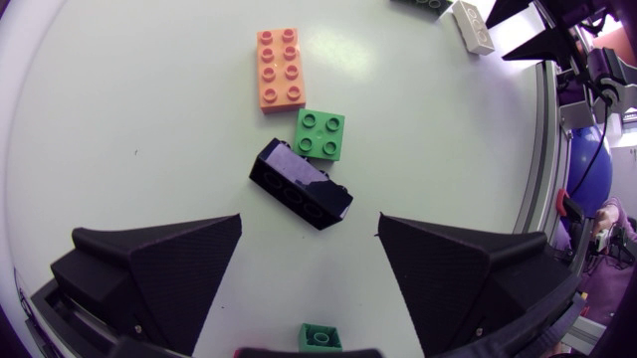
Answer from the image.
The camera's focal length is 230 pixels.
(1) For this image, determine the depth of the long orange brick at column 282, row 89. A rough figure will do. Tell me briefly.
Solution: 148 millimeters from the camera.
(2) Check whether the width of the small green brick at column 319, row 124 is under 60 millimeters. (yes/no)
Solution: yes
